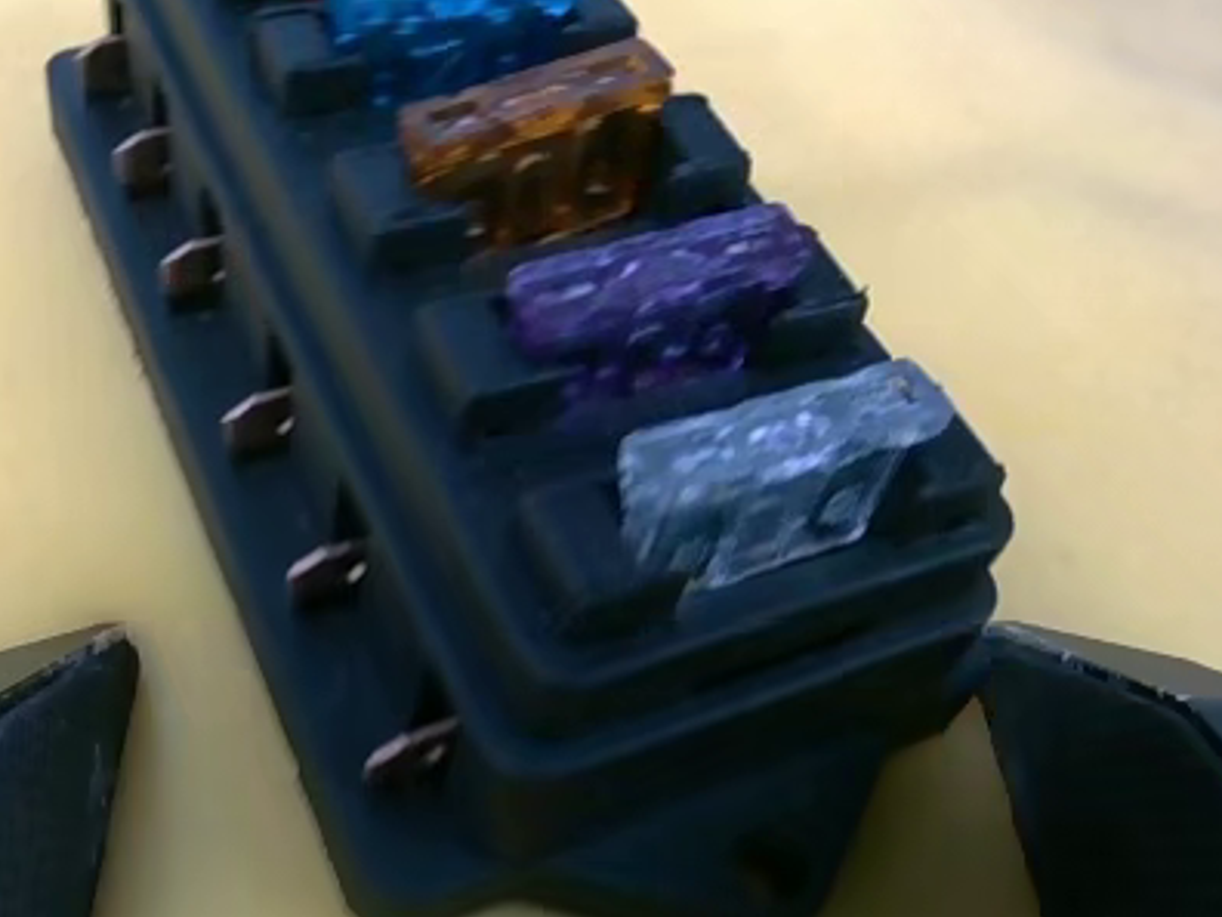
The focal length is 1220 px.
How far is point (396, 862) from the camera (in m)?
0.083
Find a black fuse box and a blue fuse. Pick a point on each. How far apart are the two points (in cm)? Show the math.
Black fuse box: at (526, 724), depth ~ 7.7 cm
Blue fuse: at (452, 23), depth ~ 9.6 cm
Offset in the image plane ~ 5.3 cm
Depth offset = 9.6 - 7.7 = 1.9 cm
Straight-line distance = sqrt(offset in the image plane**2 + depth offset**2) = sqrt(5.3**2 + 1.9**2) = 5.6 cm
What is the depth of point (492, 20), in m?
0.097
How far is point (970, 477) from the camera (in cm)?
7.7
